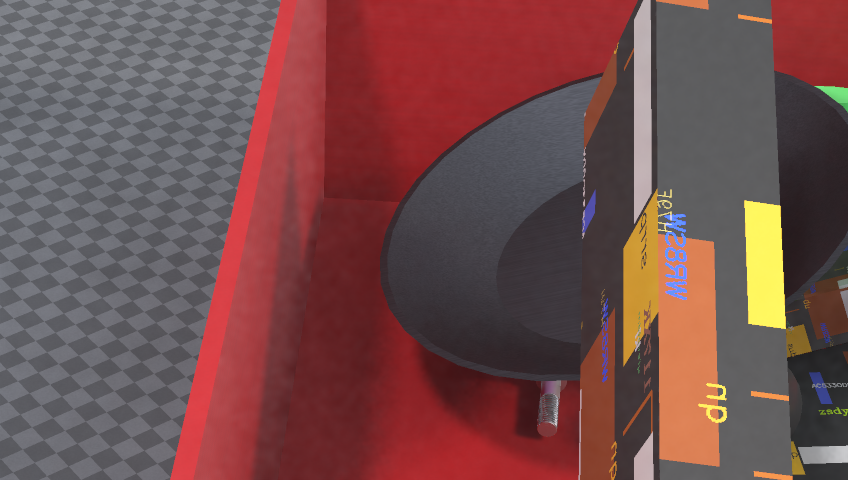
Input: What's the camera's distance to the spot at pixel (775, 37)? Report lengths in cm. Roughly is fine.
Output: 81 cm
Input: depth of the bolt @ (549, 406)
Report lengths in cm. Roughly is fine.
Output: 74 cm
Input: Between the spot at pixel (580, 30) and the spot at pixel (623, 206), what's closest to the camera?
Output: the spot at pixel (623, 206)
Input: For my depth test, please say which of the spot at pixel (583, 16) and the spot at pixel (613, 384) is the farther object.
Output: the spot at pixel (583, 16)
Input: What's the distance from my viewpoint to the spot at pixel (449, 194)? Report lengths in cm. Roughly is fine.
Output: 76 cm
Input: From this vantage point, how far off is the spot at pixel (748, 310)? Report lengths in cm. Roughly is fine.
Output: 54 cm
Input: What is the direct line distance between the spot at pixel (580, 30) and the bolt @ (549, 406)? Report lengths in cm. Roughly is fine.
Output: 17 cm
